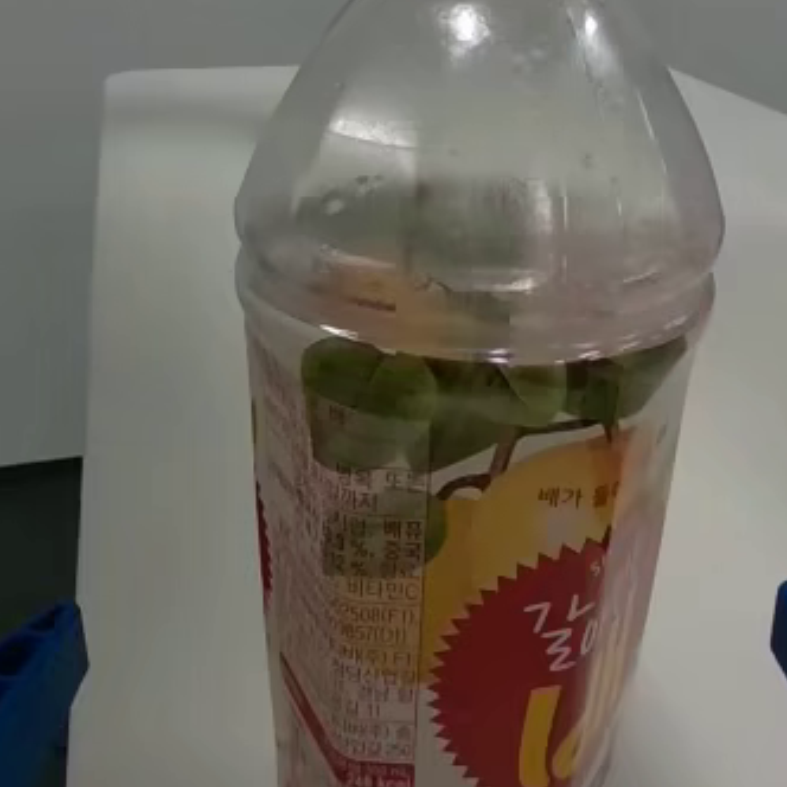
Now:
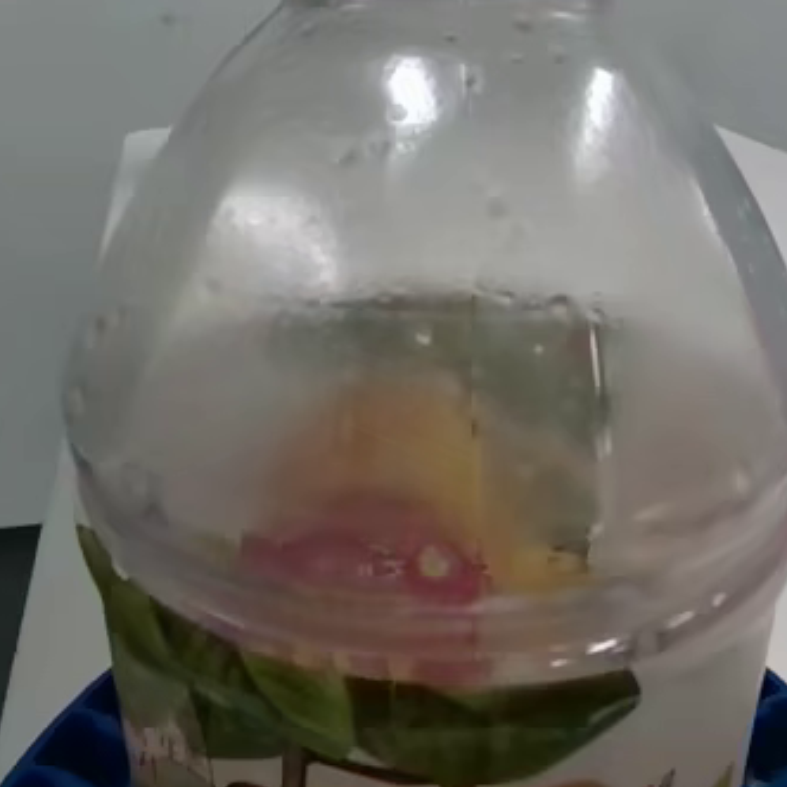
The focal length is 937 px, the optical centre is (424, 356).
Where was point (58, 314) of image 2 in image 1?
[33, 258]
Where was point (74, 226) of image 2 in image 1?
[48, 171]
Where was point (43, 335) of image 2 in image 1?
[19, 279]
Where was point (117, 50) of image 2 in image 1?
out of view
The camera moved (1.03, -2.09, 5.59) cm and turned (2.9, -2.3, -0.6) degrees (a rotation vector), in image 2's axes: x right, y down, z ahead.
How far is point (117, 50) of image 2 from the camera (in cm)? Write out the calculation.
In image 1: out of view, so can't triangulate
Depth by eye ≈ 129.9 cm
